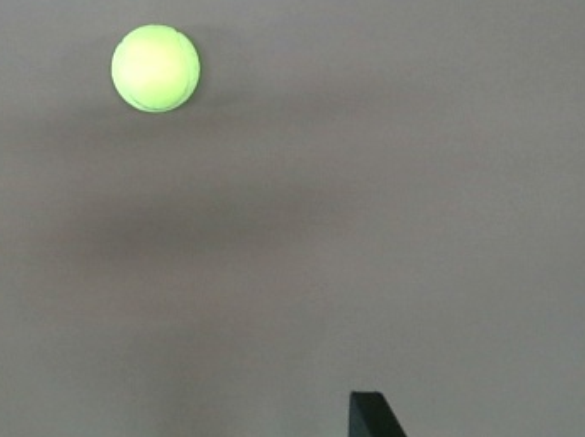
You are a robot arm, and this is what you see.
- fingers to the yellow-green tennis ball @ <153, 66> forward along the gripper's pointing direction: 320 mm
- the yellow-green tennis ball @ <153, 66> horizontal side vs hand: left
